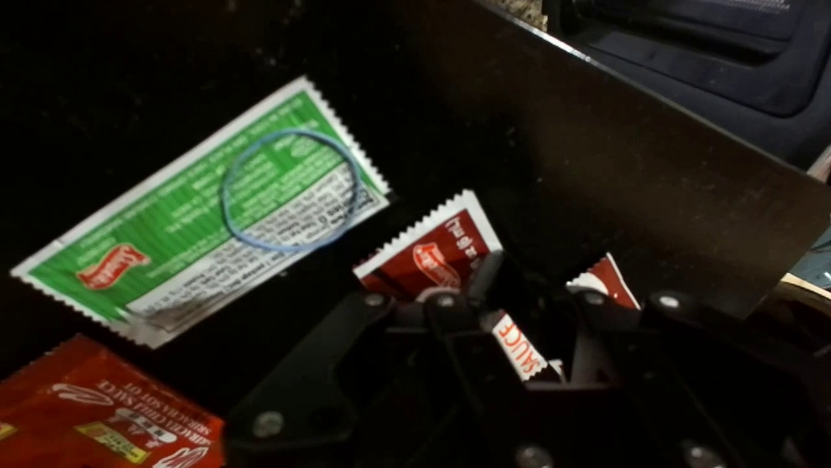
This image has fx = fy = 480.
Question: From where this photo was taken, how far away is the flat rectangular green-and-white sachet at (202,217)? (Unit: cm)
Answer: 13.2cm

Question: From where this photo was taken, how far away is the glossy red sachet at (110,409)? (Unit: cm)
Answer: 15.6cm

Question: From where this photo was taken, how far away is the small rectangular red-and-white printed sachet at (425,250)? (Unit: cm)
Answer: 15.3cm

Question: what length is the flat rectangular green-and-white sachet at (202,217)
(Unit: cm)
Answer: 9.5cm

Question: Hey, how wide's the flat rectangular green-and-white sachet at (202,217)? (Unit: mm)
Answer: 44mm

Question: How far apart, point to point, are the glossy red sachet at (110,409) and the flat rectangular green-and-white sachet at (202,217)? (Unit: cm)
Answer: 7.8cm

